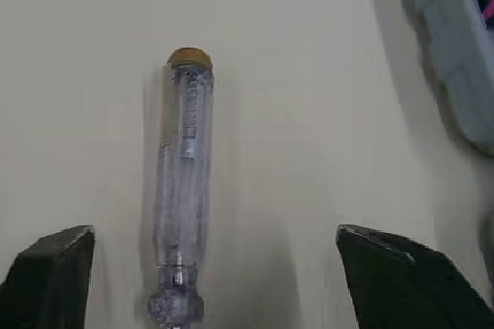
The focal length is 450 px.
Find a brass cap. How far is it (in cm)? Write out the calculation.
Location: (189, 55)
Opposite edges: (170, 56), (210, 59)
Size in the image = √((210 - 170)² + (59 - 56)²) = 40 px
Real size ≈ 1.1 cm
Depth = focal length · real size / size in the image = 450 · 1.1 / 40 = 12.4 cm
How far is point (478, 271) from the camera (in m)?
0.12
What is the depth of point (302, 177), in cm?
12.5
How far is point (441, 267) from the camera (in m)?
0.07
